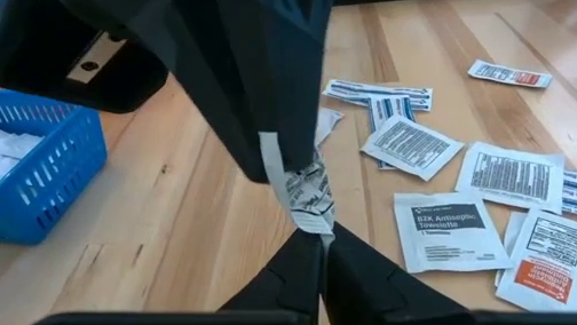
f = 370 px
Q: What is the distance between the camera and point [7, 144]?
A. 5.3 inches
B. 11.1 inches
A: B
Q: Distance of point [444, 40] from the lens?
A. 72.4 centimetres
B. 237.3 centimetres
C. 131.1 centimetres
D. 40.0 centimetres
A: D
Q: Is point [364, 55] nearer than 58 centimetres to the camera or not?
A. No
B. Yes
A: B
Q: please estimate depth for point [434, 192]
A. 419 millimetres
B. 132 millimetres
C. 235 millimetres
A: C
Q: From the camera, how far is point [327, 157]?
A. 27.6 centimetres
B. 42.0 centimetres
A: A
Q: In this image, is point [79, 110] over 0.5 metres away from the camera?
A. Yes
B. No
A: B
